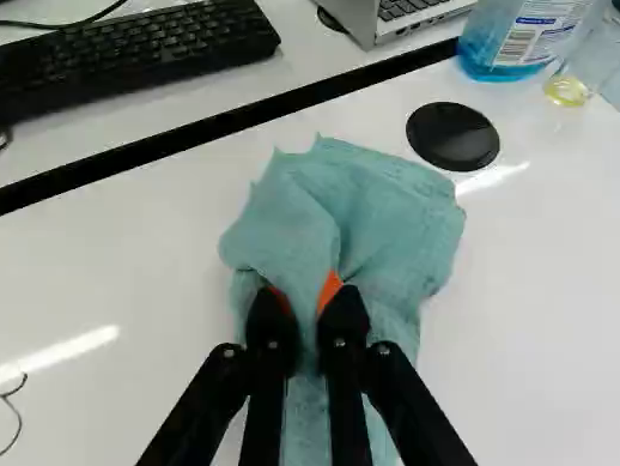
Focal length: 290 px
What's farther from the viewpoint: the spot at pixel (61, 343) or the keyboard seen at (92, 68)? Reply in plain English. The farther one is the keyboard seen at (92, 68).
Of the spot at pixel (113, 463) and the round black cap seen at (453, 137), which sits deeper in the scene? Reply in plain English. The round black cap seen at (453, 137) is further away.
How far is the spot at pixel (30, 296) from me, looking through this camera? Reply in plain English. 21.5 cm, roughly.
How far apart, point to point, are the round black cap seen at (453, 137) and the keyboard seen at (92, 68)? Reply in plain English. Somewhere around 36.5 cm.
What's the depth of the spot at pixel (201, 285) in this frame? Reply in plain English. It's roughly 22.2 cm from the lens.
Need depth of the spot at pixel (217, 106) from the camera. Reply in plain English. About 29.7 cm from the camera.
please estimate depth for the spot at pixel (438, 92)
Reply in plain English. 31.2 cm or so.
